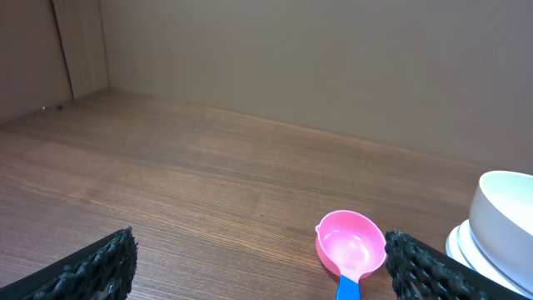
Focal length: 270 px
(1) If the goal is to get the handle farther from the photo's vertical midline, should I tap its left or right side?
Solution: Left
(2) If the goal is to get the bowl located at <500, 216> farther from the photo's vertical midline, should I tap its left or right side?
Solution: Left
